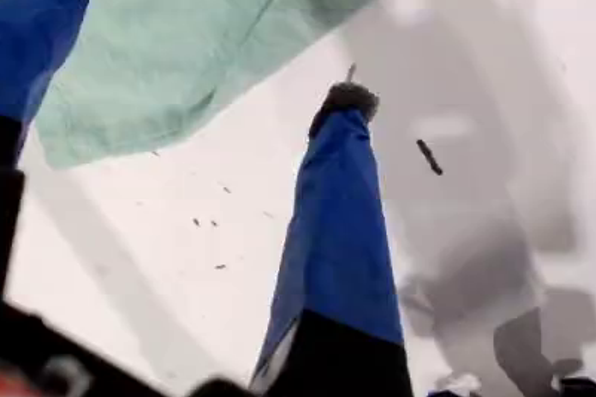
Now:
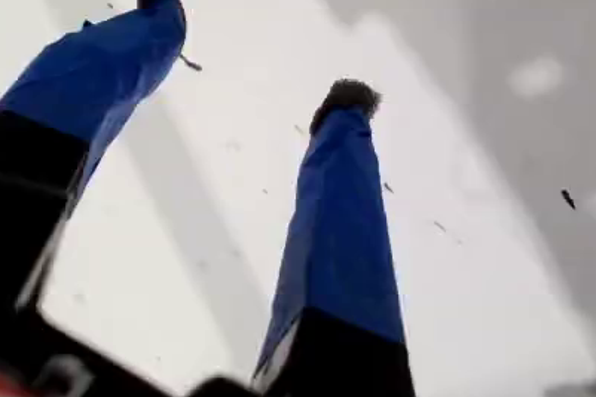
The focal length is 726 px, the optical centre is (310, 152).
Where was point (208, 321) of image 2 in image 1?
[116, 317]
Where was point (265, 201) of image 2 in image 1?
[139, 210]
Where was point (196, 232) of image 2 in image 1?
[92, 244]
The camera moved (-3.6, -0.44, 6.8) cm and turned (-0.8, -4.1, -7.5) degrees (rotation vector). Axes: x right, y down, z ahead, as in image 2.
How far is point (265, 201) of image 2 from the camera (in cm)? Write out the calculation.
In image 1: (139, 210)
Lens distortion: small
With the camera's turn undone = (139, 210) rotated by (0.8, 4.1, 7.5) degrees = (188, 180)
Disparity in x = 188 - 265 = -77 px
Pixels from centre = 188 - 310 = -122 px
Depth = (focal length * move right - pixels from centre * move ahead) / disparity = (726 * (-3.6) - (-122) * 6.8) / (-77) = (-2613.6 - (-829.6)) / (-77) = -1784 / (-77) = 23.2 cm
